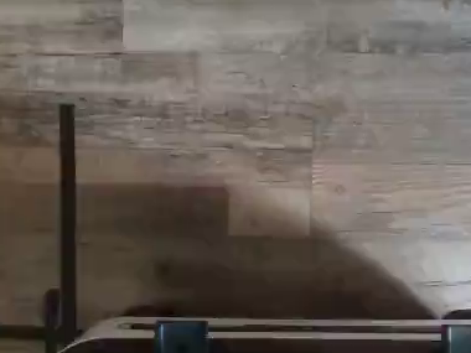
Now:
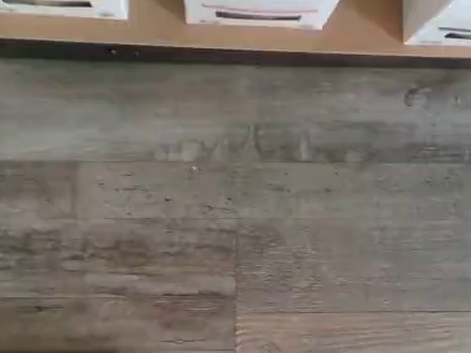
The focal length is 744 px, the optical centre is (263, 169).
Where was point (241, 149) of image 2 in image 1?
[316, 43]
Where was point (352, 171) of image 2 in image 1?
[400, 59]
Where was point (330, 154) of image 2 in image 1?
[384, 46]
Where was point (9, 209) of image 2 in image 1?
[151, 86]
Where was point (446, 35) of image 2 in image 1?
out of view
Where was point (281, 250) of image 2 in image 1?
[346, 118]
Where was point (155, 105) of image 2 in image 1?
[253, 10]
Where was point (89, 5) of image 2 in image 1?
out of view
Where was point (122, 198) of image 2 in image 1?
[230, 79]
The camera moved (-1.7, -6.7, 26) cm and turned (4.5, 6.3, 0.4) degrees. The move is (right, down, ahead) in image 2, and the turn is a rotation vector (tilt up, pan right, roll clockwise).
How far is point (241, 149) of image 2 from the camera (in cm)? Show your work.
In image 1: (316, 43)
Lens distortion: small
Without the rotation = (316, 43) rotated by (-4.5, -6.3, -0.4) degrees = (233, 103)
Parallax in y = 103 - 149 = -46 px
Pixels from centre = 103 - 169 = -66 px
Depth = (focal length · move down - pixels from centre · move ahead) / parallax = (744 · (-6.7) - (-66) · 26) / (-46) = (-4984.8 - (-1716)) / (-46) = -3268.8 / (-46) = 71.1 cm
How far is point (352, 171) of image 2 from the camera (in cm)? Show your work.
In image 1: (400, 59)
Lens distortion: small
Without the rotation = (400, 59) rotated by (-4.5, -6.3, -0.4) degrees = (315, 119)
Parallax in y = 119 - 171 = -52 px
Pixels from centre = 119 - 169 = -50 px
Depth = (focal length · move down - pixels from centre · move ahead) / parallax = (744 · (-6.7) - (-50) · 26) / (-52) = (-4984.8 - (-1300)) / (-52) = -3684.8 / (-52) = 70.9 cm
